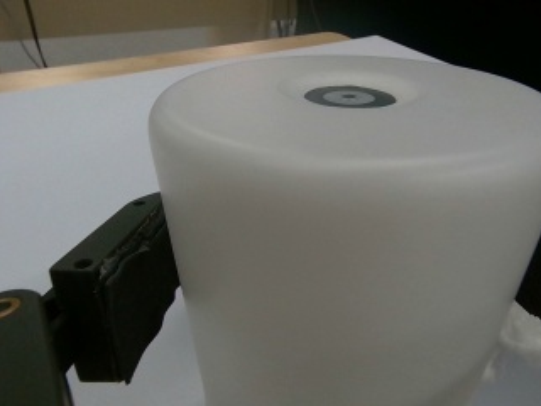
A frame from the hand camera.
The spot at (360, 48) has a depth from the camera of 0.510m.
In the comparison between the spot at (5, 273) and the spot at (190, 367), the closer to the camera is the spot at (190, 367).
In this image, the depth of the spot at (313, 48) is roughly 0.494m.
